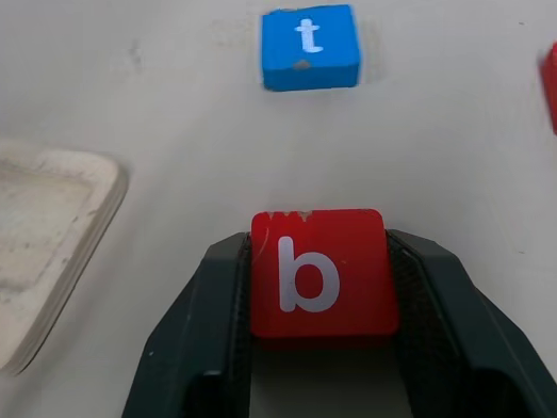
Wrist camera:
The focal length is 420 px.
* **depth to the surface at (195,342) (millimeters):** 62
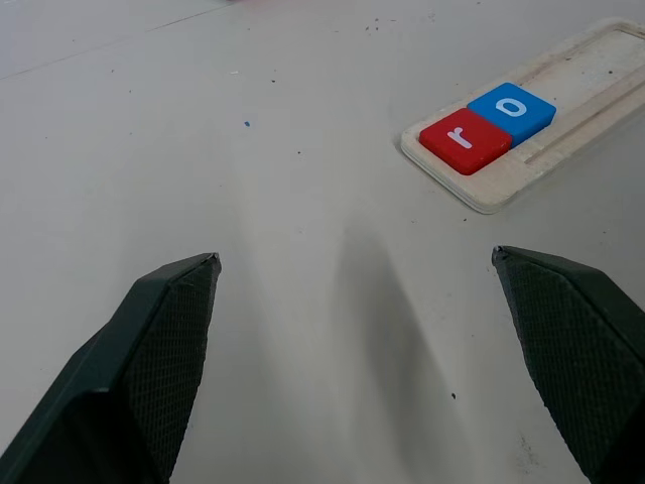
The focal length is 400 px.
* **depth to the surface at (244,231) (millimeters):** 173
